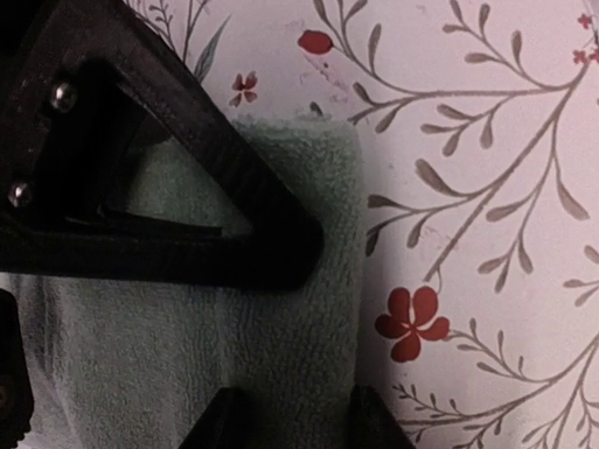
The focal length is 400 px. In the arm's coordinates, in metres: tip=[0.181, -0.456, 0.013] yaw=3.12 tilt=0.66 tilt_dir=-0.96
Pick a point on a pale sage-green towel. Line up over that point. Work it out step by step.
Pale sage-green towel: at (147, 372)
Where the gripper would land: (296, 404)
Gap right in the picture ≈ -0.050 m
Gap up in the picture ≈ 0.000 m
Picture right, in the arm's axes = (cos(yaw), sin(yaw)) = (cos(3.12), sin(3.12)) = (-1.000, 0.022)
Picture up, in the arm's axes = (-sin(yaw), cos(yaw)) = (-0.022, -1.000)
Move = gap right · picture right + gap up · picture up = -0.050 · (-1.000, 0.022) + 0.000 · (-0.022, -1.000) = (0.050, -0.001) m
Target = tip + move = (0.181, -0.456) + (0.050, -0.001) = (0.231, -0.457) m
Distance to move = √(0.050² + (-0.001)²) = 0.050 m
Lined up already (within 0.02 m)? 0.050 ≥ 0.02, so no
